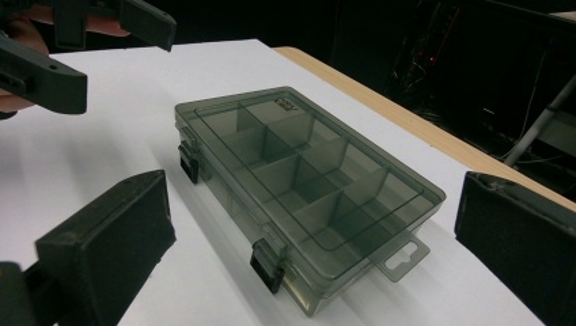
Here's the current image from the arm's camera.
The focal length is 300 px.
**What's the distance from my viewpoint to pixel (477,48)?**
147 centimeters

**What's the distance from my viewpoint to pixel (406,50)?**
156 centimeters

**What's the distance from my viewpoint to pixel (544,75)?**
137 centimeters

